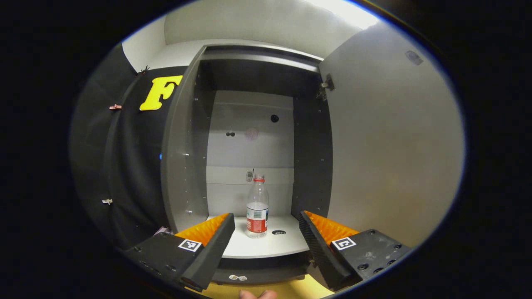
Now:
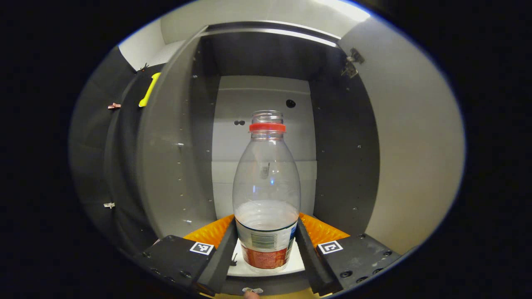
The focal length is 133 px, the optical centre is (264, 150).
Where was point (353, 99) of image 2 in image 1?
[322, 120]
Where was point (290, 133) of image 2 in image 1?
[272, 145]
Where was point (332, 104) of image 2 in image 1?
[308, 122]
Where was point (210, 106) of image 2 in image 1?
[207, 120]
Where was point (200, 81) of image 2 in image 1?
[199, 101]
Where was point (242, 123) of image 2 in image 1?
[233, 134]
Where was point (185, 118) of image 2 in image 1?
[189, 134]
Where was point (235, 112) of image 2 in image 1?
[227, 124]
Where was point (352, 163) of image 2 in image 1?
[317, 172]
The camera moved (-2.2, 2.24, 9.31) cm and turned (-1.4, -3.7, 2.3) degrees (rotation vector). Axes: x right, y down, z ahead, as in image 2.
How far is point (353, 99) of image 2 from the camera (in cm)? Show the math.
Match in image 1: (322, 120)
Lens distortion: too large to triangulate
Depth by eye ~ 23.8 cm
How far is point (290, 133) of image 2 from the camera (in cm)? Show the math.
Match in image 1: (272, 145)
Lens distortion: small
Corrected for the turn = (272, 145) rotated by (1.4, 3.7, -2.3) degrees = (280, 141)
Parallax in x = 280 - 290 = -10 px
Pixels from centre = 280 - 264 = 16 px
Depth = (focal length * move right - pixels from centre * move ahead) / parallax = (133 * (-2.2) - 16 * 9.31) / (-10) = (-292.6 - 148.96) / (-10) = -441.56 / (-10) = 44.2 cm
